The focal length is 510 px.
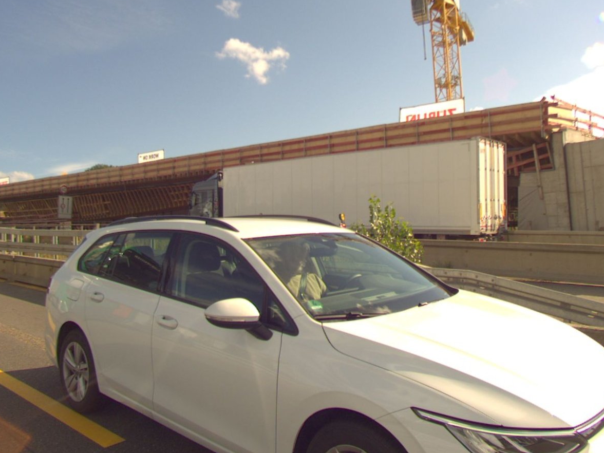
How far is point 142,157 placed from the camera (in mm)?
40581

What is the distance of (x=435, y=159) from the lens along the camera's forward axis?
18.4 metres

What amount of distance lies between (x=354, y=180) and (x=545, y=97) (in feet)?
29.5

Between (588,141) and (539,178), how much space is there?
3385 millimetres

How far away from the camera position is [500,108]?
22.8 m

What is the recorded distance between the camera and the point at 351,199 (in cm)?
2095

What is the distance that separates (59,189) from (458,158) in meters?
37.3

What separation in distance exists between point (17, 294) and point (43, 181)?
46.3 metres

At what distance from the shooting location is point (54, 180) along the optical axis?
4987 centimetres

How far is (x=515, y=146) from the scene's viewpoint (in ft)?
57.7

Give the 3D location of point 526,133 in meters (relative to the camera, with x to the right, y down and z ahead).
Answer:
(9.81, -3.94, 22.30)

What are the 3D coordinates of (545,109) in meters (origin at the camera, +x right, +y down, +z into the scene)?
(10.33, -4.81, 21.61)

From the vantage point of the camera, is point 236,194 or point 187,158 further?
point 187,158

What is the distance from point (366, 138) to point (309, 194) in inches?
259

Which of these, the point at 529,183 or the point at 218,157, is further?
the point at 218,157

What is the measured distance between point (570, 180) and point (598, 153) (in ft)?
4.88

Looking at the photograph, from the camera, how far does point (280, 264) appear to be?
4429 millimetres

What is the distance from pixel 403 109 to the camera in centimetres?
2576

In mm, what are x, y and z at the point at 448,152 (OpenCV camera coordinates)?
(5178, -2535, 18065)

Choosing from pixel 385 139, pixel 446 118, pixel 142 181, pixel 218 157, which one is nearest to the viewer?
pixel 446 118

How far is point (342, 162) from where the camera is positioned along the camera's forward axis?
69.6 feet

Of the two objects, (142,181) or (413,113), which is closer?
(413,113)

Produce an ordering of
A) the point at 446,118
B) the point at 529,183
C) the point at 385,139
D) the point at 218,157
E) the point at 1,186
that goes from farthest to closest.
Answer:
the point at 1,186 → the point at 218,157 → the point at 385,139 → the point at 446,118 → the point at 529,183
